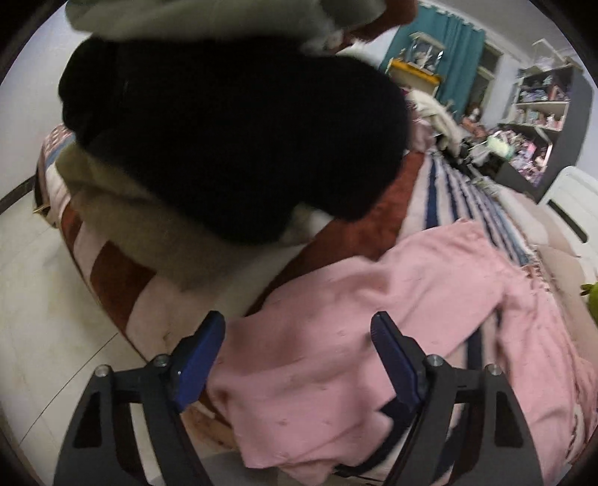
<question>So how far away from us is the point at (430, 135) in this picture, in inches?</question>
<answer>About 33.0 inches.</answer>
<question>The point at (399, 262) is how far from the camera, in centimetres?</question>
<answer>The camera is 19.8 centimetres from the point at (399, 262).</answer>
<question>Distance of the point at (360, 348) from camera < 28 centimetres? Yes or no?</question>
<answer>yes</answer>
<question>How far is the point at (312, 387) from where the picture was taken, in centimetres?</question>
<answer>Close to 10.9 centimetres.</answer>
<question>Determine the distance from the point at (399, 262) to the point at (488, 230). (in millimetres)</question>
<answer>I'd say 508 millimetres.</answer>
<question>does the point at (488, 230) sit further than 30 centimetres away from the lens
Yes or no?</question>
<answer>yes</answer>
